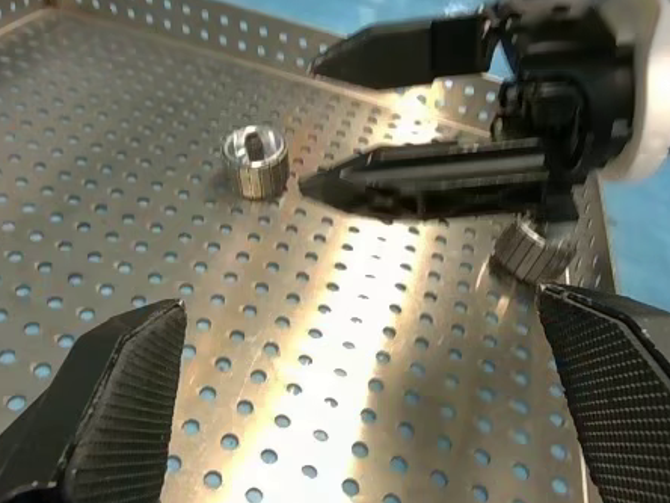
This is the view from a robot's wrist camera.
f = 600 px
Input: distance from camera to the point at (x=476, y=201) in millimetres? Digits only.
Output: 183
Input: Estimate the distance from the camera to the point at (x=163, y=141). Answer in millimetres. Digits only.
Output: 318
Input: Which is closer to the camera if you compare the point at (x=138, y=166) and the point at (x=586, y=95)?
Output: point at (x=586, y=95)
